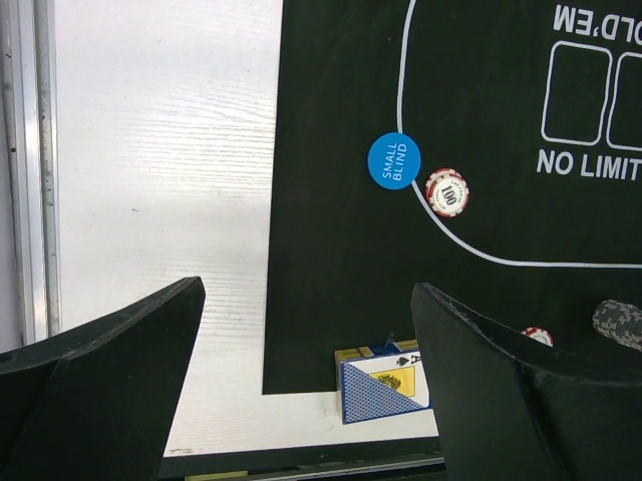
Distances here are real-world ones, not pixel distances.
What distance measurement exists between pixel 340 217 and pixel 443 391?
9.87 inches

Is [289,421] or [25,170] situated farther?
[289,421]

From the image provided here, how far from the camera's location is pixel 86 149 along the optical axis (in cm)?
30.3

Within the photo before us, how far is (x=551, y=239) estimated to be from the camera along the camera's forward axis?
1.329ft

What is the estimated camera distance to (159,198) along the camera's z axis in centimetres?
31.9

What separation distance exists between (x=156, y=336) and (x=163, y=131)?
0.806 ft

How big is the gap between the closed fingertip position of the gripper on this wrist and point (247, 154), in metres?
0.209

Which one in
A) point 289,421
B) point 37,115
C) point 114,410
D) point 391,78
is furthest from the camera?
point 289,421

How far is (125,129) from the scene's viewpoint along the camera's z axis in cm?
30.6

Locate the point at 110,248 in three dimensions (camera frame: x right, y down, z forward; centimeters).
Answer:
(-16.8, 0.2, 31.7)

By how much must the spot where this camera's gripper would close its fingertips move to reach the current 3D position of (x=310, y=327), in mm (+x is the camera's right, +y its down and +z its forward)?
(-3, 58, 214)

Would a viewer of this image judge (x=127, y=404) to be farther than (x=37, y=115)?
No

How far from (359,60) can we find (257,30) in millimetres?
88

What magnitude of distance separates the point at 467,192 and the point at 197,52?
0.878ft

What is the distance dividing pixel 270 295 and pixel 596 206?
35.1 cm

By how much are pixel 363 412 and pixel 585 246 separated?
0.956 ft

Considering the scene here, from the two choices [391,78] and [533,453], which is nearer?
[533,453]

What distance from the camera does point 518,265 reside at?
1.315 ft

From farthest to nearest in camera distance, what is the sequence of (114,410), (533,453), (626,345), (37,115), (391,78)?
(626,345), (391,78), (37,115), (114,410), (533,453)

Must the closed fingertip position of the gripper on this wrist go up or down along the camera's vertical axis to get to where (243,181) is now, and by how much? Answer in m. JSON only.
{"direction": "up", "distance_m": 0.070}

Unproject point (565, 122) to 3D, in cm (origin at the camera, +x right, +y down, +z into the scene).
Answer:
(24.5, -12.2, 38.9)

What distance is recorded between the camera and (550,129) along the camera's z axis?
386mm

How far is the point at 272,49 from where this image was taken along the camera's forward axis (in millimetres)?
321

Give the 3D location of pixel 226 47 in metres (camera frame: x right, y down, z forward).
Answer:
(-0.074, -0.158, 0.313)

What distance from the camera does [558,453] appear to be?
62 millimetres

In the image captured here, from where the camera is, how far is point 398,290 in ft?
1.235

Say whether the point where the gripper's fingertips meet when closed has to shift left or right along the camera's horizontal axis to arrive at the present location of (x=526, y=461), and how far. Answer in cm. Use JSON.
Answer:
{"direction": "right", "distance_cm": 4.3}
